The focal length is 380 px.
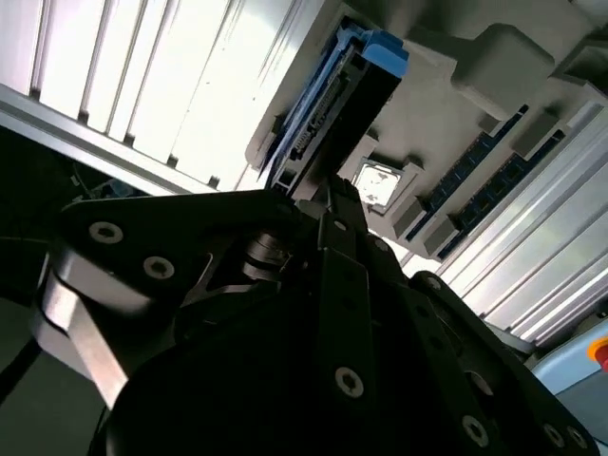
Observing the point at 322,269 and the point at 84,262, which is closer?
the point at 84,262

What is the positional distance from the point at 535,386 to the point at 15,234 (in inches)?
66.87

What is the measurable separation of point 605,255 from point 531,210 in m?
0.098

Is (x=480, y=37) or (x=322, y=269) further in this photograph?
(x=480, y=37)

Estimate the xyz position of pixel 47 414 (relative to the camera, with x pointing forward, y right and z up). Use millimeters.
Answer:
(1346, -923, -683)

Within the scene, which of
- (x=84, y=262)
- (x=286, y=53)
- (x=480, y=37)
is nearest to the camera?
(x=84, y=262)

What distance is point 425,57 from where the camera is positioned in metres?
0.272

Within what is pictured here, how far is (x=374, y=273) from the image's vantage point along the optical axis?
4.42 inches

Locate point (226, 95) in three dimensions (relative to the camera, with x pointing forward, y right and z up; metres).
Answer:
(0.300, -0.061, 0.105)

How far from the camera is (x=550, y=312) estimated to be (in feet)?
1.331

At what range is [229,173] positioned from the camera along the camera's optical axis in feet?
1.106

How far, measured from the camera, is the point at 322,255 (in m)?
0.099

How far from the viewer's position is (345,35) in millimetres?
178

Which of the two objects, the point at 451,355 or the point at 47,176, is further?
the point at 47,176

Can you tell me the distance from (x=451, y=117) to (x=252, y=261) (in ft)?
0.808

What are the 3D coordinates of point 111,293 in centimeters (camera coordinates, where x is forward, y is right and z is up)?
(6.9, -3.5, -1.2)

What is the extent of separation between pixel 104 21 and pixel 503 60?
10.78 inches

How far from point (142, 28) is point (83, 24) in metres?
0.044

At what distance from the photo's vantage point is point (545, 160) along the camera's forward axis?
1.047 feet

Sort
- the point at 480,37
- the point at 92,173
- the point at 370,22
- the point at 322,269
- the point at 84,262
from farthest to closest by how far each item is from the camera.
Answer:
1. the point at 92,173
2. the point at 370,22
3. the point at 480,37
4. the point at 322,269
5. the point at 84,262

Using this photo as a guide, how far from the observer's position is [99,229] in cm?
7.5

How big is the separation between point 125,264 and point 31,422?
66.42 inches

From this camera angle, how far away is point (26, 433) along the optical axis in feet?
4.208
